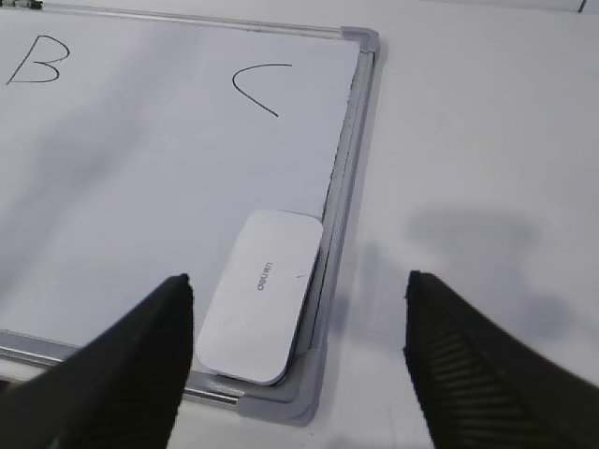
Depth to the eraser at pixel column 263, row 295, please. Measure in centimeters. approx. 32.7 centimeters
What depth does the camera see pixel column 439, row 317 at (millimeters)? approx. 97 millimeters
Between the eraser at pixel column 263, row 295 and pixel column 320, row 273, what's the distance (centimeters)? approx. 5.5 centimeters
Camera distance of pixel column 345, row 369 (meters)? approx. 0.324 meters
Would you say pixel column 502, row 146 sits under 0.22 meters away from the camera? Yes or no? no
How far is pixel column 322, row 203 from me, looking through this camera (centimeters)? approx. 40.8 centimeters
